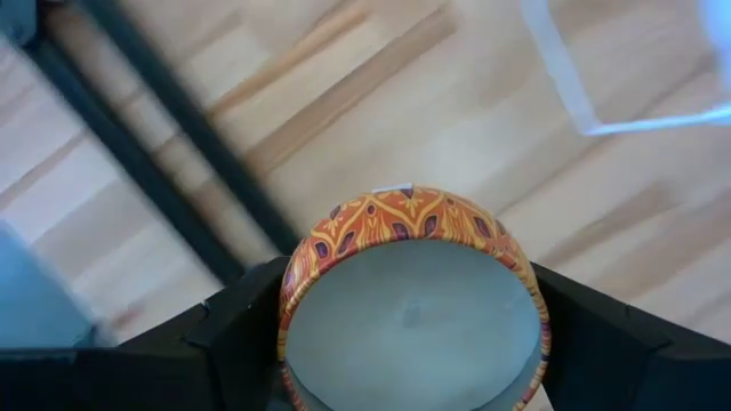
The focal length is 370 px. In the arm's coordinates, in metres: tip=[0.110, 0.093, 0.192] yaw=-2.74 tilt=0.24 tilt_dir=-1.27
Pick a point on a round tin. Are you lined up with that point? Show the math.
Round tin: at (411, 307)
Where the gripper would land: (402, 273)
Error right in the picture ≈ -0.001 m
Error up in the picture ≈ -0.002 m
Picture right, in the arm's axes = (cos(yaw), sin(yaw)) = (cos(-2.74), sin(-2.74)) = (-0.920, -0.391)
Picture up, in the arm's axes = (-sin(yaw), cos(yaw)) = (0.391, -0.920)
Move = error right * picture right + error up * picture up = -0.001 * (-0.920, -0.391) + (-0.002) * (0.391, -0.920) = (0.000, 0.002) m
Goal = tip + move = (0.110, 0.093) + (0.000, 0.002) = (0.110, 0.095) m
Distance to move = sqrt(0.000^2 + 0.002^2) = 0.002 m
Lined up (within 0.02 m)? 0.002 < 0.02, so yes
